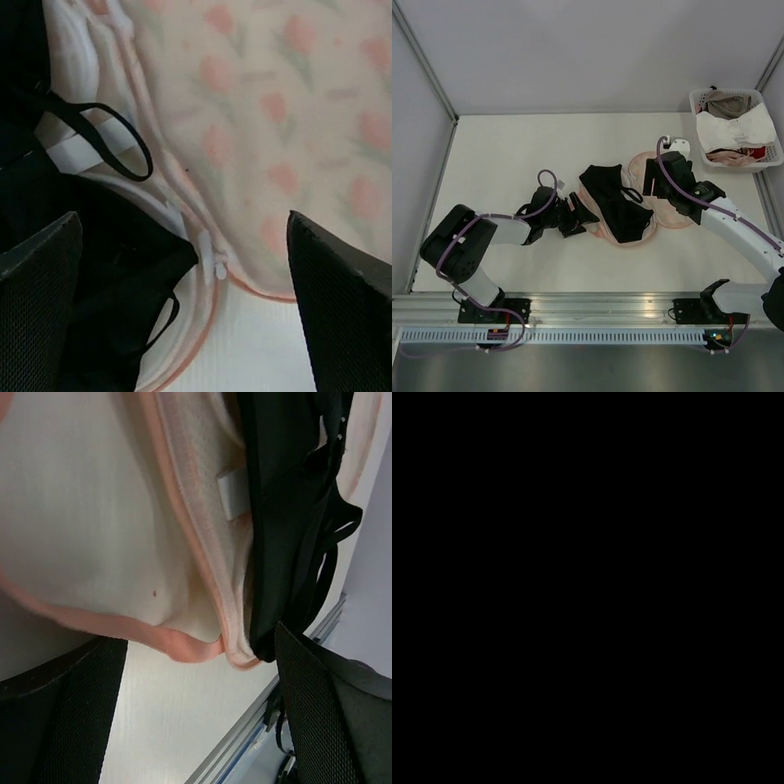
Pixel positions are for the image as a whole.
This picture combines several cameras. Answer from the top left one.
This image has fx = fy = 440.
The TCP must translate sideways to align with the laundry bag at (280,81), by 6.7 centimeters right.
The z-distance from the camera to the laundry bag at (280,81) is 30.6 centimeters.
